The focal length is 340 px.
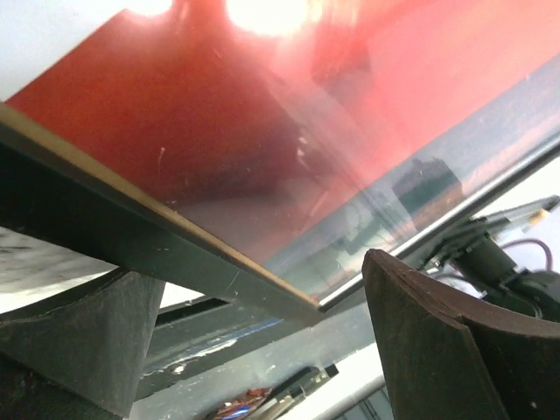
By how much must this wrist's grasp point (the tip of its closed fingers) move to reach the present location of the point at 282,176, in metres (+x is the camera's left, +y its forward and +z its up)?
(-0.006, -0.002, 0.035)

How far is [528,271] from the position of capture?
46.1 centimetres

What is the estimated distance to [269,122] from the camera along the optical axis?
12.0cm

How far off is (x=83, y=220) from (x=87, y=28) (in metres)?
0.060

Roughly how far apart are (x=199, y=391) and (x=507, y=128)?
1.243 ft

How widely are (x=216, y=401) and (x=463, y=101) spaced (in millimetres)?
459

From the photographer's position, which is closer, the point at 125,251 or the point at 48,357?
the point at 48,357

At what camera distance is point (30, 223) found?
10.1cm

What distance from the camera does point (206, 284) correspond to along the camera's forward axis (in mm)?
181

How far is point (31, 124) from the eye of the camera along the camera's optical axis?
82 millimetres

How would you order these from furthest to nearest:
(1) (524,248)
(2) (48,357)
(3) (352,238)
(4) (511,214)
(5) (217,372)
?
1. (1) (524,248)
2. (4) (511,214)
3. (5) (217,372)
4. (3) (352,238)
5. (2) (48,357)

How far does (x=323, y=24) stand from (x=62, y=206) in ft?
0.309

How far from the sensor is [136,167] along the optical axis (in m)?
0.107

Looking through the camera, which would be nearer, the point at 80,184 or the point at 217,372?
the point at 80,184

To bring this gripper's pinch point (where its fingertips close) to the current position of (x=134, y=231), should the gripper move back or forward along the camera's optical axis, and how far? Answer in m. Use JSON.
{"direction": "back", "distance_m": 0.026}

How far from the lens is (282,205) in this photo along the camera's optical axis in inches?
6.51

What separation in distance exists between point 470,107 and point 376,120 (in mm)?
70

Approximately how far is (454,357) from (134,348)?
9.5 cm

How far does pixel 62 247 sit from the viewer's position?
115 mm

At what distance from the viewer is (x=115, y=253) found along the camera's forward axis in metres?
0.127

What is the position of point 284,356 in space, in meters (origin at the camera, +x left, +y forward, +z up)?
(-0.003, 0.463, -0.193)

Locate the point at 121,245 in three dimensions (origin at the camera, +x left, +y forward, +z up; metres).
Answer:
(0.059, 0.125, -0.011)

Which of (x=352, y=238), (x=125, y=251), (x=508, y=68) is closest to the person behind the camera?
(x=125, y=251)

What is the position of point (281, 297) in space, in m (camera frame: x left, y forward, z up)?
(0.001, 0.263, -0.064)

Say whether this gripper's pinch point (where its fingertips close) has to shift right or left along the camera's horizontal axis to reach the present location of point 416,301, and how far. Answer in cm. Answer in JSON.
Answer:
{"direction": "right", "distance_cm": 4.2}

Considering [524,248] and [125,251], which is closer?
[125,251]

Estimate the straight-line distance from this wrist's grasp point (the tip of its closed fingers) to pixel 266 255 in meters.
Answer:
0.050
